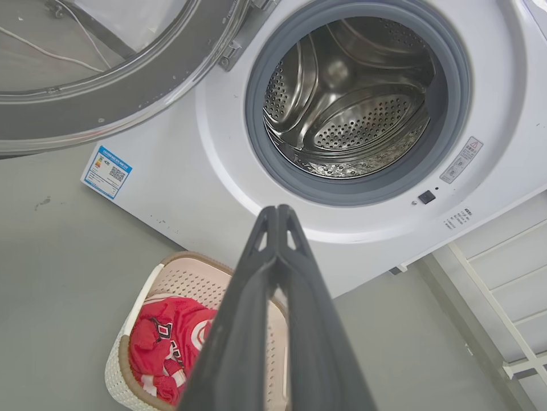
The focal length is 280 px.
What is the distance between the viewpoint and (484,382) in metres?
1.338

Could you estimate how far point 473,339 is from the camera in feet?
5.089

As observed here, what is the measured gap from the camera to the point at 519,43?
331 mm

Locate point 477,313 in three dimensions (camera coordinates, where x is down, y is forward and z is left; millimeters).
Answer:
(667, 1678, -1262)

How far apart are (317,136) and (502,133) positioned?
51.3 centimetres

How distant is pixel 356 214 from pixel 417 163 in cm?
14.4

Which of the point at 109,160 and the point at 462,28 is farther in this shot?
the point at 109,160

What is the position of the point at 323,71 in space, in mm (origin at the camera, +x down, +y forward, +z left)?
(-363, 744, -135)

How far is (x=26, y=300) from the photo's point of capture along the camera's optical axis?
17.52 inches

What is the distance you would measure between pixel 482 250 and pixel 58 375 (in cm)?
204.1

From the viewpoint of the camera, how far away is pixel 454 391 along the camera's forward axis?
111.1 centimetres

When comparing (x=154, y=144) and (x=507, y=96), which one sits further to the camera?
(x=154, y=144)

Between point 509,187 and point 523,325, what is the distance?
1632 millimetres

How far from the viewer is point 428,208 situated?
1.664 ft

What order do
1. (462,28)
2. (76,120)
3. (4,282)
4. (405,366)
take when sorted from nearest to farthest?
(76,120) → (462,28) → (4,282) → (405,366)

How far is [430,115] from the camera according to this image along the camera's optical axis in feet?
1.432

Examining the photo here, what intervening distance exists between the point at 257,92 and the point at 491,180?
405mm

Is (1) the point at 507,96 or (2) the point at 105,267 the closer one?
(1) the point at 507,96

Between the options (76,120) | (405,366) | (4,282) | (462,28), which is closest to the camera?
(76,120)

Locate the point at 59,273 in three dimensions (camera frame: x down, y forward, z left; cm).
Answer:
(11.8, 49.5, 37.4)

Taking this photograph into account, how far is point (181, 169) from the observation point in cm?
52.1

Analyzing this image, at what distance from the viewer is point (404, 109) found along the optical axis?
764 millimetres

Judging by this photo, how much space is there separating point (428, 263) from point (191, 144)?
1833 millimetres
